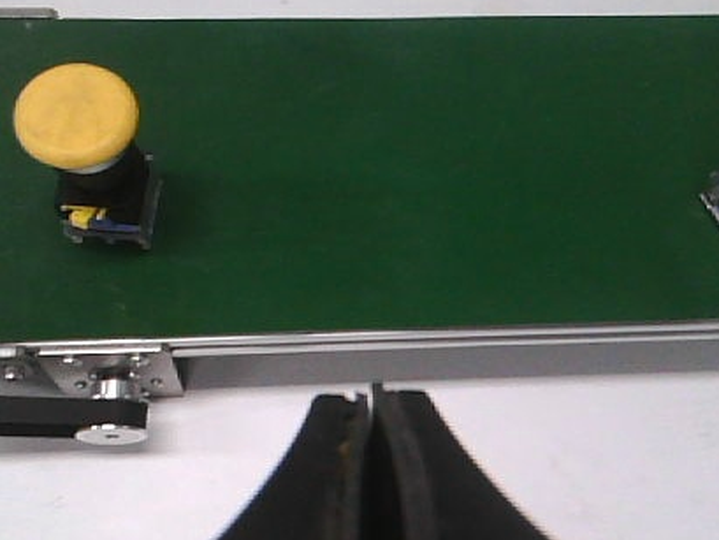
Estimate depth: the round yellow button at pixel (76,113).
28 centimetres
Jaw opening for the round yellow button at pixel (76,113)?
4 centimetres
